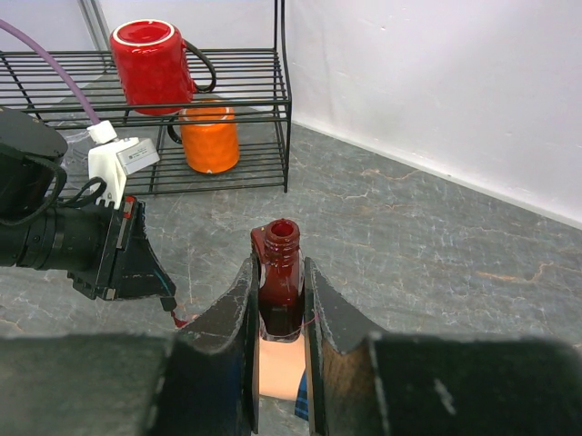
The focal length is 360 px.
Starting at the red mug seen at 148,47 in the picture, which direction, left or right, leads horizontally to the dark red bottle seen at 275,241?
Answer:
Right
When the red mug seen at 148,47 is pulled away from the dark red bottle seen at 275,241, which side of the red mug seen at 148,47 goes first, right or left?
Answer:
Left
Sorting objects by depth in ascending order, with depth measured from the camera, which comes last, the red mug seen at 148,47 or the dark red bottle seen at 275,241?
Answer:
The red mug
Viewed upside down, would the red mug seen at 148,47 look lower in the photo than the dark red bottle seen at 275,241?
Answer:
Yes
